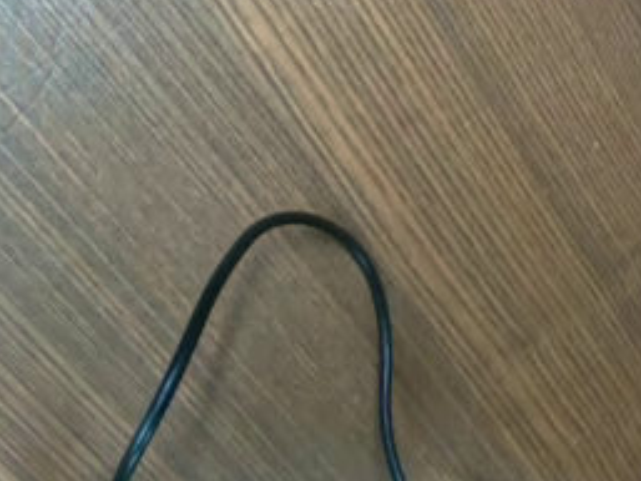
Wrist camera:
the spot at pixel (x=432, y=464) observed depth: 24.5 centimetres.
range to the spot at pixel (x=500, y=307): 24.4 centimetres.
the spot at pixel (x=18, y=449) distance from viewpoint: 21.4 centimetres.
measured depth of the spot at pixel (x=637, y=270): 25.4 centimetres.
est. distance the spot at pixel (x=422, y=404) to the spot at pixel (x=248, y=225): 7.6 centimetres.
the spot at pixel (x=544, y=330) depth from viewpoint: 24.9 centimetres.
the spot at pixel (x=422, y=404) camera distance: 24.1 centimetres.
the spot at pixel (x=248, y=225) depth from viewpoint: 22.3 centimetres.
